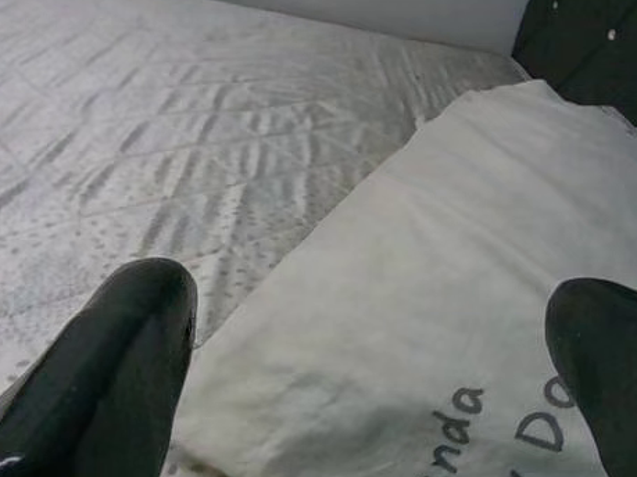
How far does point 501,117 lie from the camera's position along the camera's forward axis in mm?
527

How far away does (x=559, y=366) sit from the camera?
0.101 metres

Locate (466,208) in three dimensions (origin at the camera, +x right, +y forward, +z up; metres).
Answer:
(0.100, 0.371, 0.019)

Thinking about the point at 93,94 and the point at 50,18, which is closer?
the point at 93,94

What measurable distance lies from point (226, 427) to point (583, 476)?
19.5 cm

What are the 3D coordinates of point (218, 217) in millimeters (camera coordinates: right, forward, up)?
(-101, 592, 22)

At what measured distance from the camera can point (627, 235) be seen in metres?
0.370

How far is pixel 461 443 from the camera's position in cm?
29.1

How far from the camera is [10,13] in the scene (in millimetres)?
1007

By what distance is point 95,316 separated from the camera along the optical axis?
0.252ft

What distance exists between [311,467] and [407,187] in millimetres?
196

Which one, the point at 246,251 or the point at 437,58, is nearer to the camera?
the point at 246,251

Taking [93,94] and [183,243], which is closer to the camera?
[183,243]

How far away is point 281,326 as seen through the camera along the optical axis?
340 millimetres

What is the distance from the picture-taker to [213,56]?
101.2 cm

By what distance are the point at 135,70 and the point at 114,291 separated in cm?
88.3

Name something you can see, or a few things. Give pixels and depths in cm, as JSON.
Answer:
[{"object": "pillow", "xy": [475, 347], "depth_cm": 30.2}]

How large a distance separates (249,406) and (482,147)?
27.5cm
